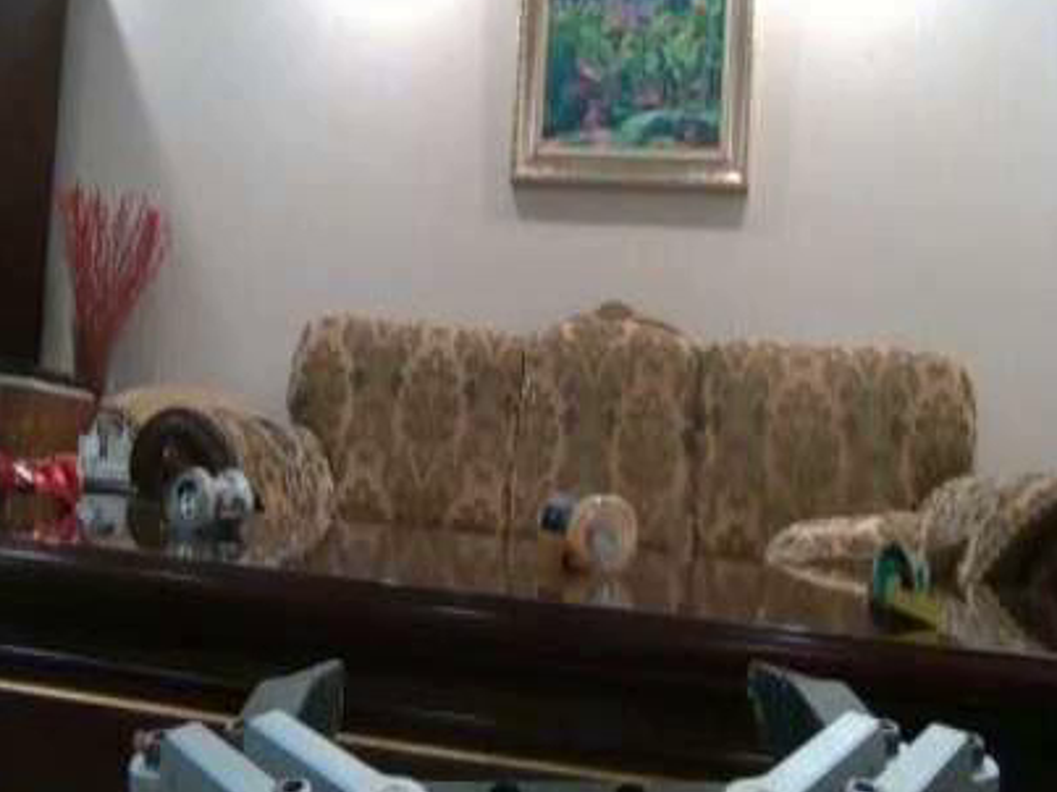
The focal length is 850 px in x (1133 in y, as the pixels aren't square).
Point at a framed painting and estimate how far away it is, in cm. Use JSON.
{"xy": [633, 19], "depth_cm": 280.7}
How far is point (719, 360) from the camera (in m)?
2.431
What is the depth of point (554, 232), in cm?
281.3
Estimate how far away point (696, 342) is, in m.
2.700
